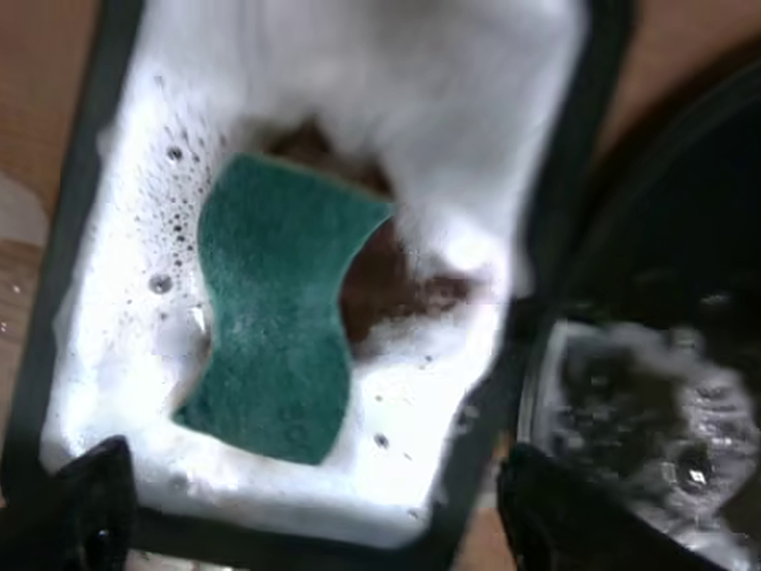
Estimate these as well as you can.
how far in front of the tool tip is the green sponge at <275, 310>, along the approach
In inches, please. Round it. 4 in
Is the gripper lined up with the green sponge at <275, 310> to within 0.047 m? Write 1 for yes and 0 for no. 1
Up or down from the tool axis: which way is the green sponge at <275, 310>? down
